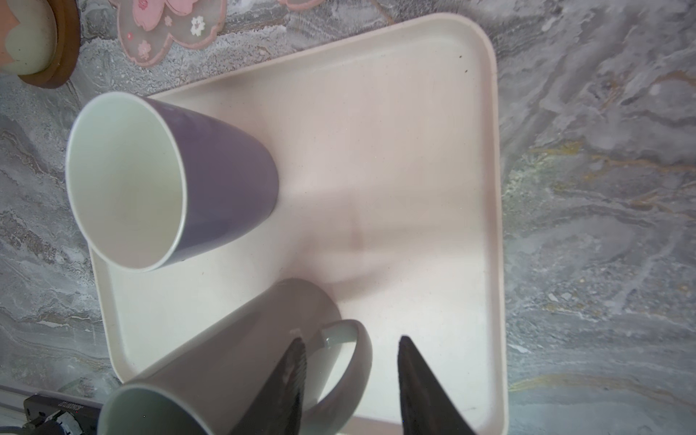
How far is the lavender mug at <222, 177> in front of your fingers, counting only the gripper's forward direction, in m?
0.066 m
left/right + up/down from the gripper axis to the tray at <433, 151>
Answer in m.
right by 0.057 m / up by 0.048 m
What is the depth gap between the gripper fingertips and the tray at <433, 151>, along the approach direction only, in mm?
98 mm
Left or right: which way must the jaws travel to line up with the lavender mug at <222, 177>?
left
